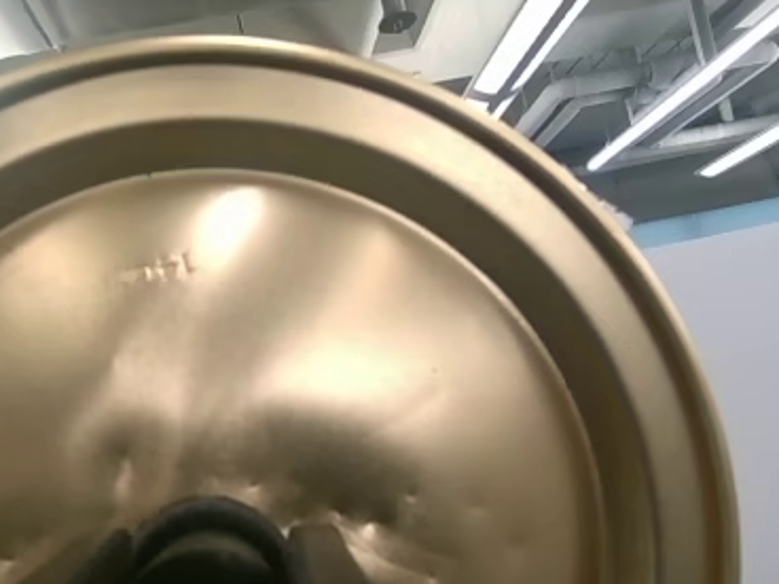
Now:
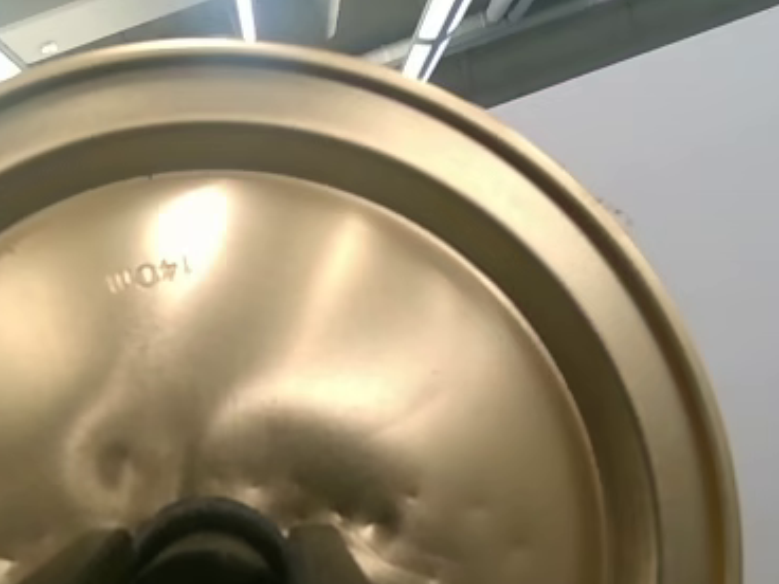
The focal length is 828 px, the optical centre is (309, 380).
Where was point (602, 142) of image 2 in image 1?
hidden
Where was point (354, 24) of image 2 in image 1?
hidden
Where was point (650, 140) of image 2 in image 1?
hidden
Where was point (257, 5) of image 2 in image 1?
hidden
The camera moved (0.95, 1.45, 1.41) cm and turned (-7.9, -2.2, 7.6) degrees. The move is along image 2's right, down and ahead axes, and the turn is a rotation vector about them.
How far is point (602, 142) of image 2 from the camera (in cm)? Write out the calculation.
Match in image 1: hidden, so can't triangulate
Depth by eye ≈ 51.2 cm
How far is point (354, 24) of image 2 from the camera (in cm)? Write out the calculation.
Match in image 1: hidden, so can't triangulate
Depth by eye ≈ 413.0 cm
